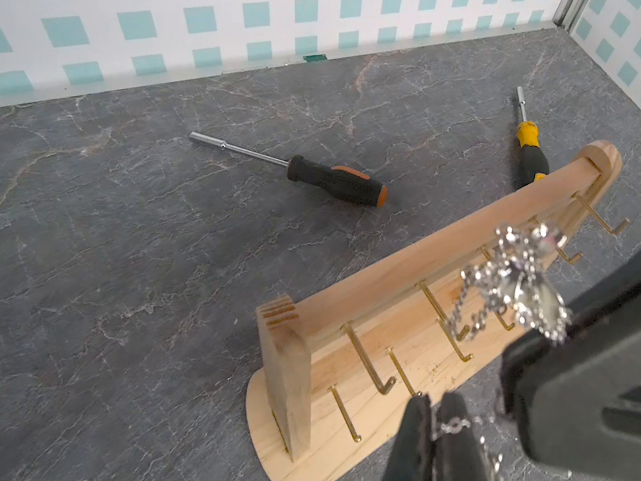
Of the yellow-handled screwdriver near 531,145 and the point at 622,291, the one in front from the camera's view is the point at 622,291.
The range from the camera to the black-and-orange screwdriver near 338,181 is 42.0 centimetres.
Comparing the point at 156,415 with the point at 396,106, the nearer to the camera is the point at 156,415.
